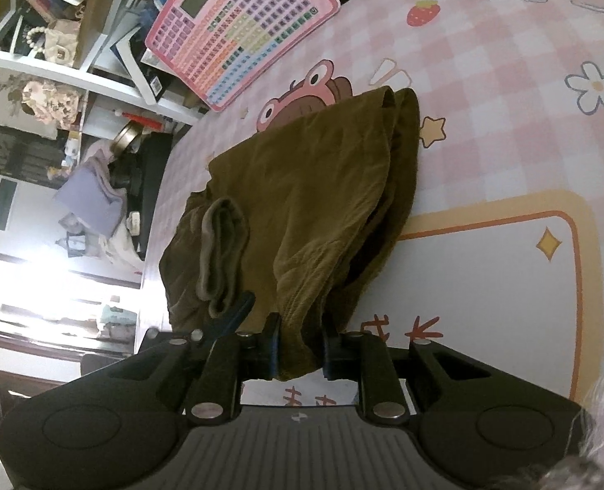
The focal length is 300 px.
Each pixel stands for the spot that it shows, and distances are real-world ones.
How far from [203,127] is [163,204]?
221mm

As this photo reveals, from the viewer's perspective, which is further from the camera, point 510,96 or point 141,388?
point 510,96

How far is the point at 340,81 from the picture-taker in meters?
0.28

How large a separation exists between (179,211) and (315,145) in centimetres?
41.8

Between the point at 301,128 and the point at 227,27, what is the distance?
0.900 feet

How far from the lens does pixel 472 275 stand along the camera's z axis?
0.15 m

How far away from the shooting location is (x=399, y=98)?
7.92 inches

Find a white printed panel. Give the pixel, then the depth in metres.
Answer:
(473, 294), 0.150 metres

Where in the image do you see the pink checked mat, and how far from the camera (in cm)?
(494, 109), 15.5 cm

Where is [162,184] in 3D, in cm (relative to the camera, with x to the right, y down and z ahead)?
(-36.9, -16.1, 75.2)

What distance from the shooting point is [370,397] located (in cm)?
6.2

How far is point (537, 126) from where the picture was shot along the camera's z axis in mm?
132

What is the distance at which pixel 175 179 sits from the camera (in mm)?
663

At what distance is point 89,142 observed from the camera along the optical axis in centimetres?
85.6

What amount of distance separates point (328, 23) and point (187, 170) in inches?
16.09

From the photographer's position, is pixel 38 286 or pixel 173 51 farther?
pixel 38 286

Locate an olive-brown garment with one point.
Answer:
(308, 187)

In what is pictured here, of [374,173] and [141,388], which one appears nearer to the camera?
[141,388]

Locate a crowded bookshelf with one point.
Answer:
(60, 55)

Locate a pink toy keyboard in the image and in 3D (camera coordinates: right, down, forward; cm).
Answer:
(237, 34), at (-9.4, -31.6, 37.9)

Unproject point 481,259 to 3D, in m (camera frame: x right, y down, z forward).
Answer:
(0.099, 0.008, 0.151)

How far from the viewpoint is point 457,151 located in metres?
0.17
